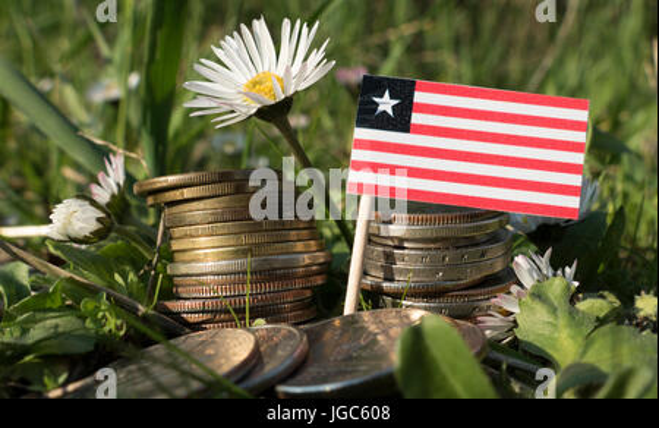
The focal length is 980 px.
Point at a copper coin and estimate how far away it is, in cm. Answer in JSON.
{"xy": [176, 368], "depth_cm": 11.1}
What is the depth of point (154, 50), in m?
0.180
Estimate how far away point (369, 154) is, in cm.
13.6
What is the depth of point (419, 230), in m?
0.137
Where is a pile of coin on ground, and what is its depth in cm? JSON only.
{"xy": [233, 254], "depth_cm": 13.9}
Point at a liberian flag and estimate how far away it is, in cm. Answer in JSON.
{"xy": [470, 147], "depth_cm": 13.7}
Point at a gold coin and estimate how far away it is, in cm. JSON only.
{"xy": [251, 264], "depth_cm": 13.8}
